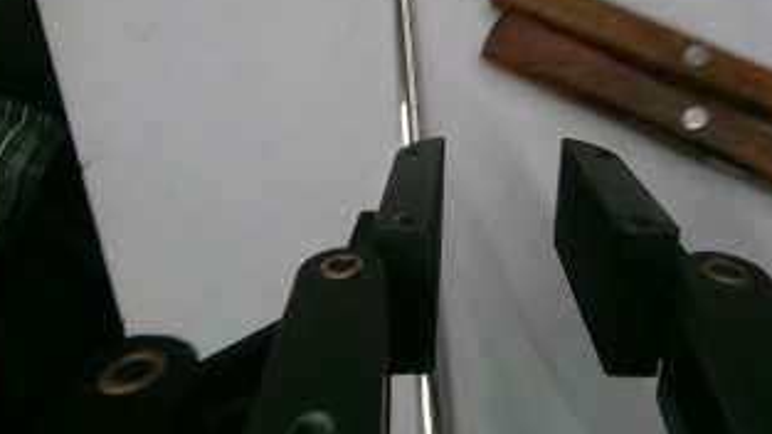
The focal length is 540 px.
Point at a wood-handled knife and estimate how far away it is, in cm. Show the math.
Position in the image: (657, 48)
Endpoints: (731, 101), (748, 60)
Apparent span = √((748 − 731)² + (101 − 60)²) = 44 px
Real span ≈ 1.2 cm
Depth = focal length × real span / apparent span = 540 × 1.2 / 44 = 14.7 cm
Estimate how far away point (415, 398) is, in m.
0.135
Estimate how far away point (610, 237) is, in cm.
7.7
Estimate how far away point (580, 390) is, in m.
0.132
